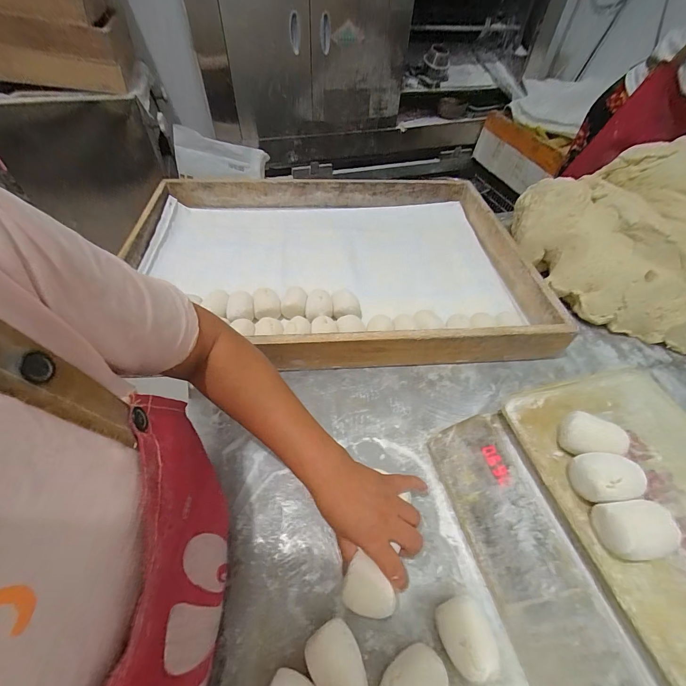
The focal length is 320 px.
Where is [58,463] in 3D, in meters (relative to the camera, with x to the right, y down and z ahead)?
(-0.165, 0.070, 0.186)

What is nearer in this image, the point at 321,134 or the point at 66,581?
the point at 66,581

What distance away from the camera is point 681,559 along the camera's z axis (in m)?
0.313

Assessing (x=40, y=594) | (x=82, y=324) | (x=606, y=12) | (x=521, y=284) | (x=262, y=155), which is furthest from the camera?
(x=606, y=12)

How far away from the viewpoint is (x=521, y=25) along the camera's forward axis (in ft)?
4.701

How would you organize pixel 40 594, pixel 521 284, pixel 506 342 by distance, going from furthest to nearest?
pixel 521 284 > pixel 506 342 > pixel 40 594

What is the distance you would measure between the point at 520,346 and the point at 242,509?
1.617ft

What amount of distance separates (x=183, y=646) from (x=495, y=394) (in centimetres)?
49.8

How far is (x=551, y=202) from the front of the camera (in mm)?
701

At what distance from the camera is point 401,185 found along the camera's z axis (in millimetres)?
858

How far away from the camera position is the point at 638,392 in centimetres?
43.6

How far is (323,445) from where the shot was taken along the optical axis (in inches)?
13.69

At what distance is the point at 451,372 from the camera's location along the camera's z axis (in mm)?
563

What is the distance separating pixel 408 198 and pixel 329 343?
585mm

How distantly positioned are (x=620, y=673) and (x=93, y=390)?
19.37 inches

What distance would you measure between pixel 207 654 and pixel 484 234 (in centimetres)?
84.7

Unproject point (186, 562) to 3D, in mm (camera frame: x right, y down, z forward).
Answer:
(-136, 191, 280)

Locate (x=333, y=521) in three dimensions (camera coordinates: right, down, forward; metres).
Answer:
(-0.010, 0.187, 0.337)

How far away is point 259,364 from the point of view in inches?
14.37

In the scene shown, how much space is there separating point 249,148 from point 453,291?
1061mm

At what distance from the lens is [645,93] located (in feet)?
2.499

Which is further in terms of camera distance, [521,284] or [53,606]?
[521,284]

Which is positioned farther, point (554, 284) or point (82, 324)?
point (554, 284)
